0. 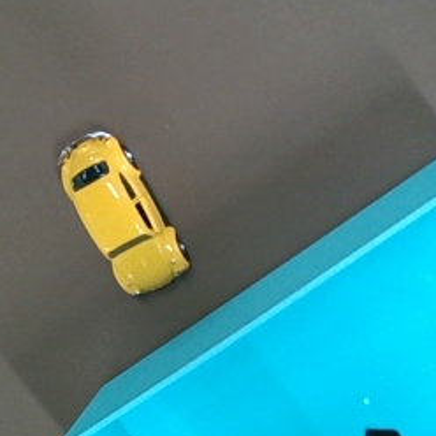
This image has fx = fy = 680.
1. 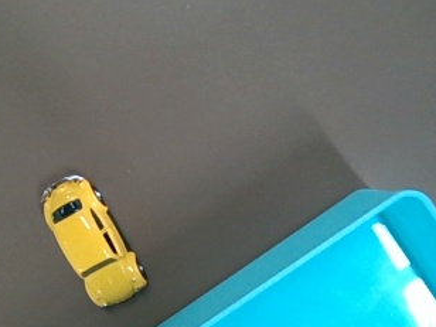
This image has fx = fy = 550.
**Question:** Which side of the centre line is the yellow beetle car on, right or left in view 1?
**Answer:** Left

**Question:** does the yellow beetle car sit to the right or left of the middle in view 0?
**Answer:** Left

